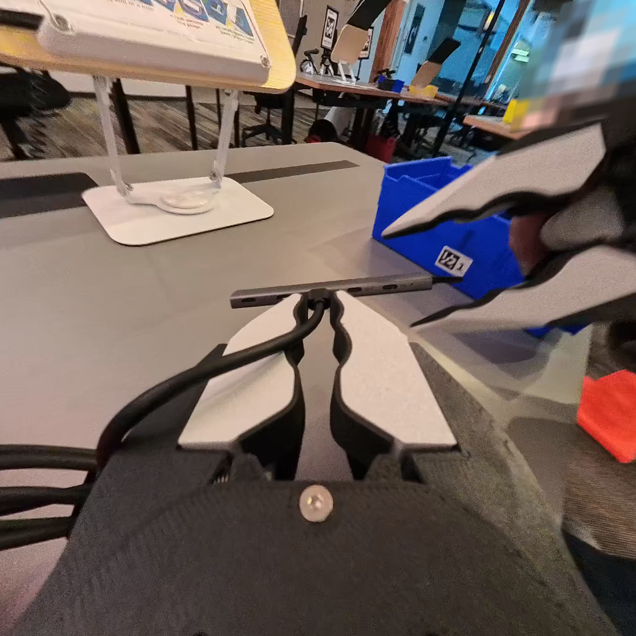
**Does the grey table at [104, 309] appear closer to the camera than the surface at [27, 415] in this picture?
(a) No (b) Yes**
a

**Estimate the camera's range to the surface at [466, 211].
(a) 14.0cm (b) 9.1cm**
a

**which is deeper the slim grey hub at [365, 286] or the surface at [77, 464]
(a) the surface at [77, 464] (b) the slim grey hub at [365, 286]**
b

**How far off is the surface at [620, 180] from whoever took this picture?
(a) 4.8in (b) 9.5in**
a

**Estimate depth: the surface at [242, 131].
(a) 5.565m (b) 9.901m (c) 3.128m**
c

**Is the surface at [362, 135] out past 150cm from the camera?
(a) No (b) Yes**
b

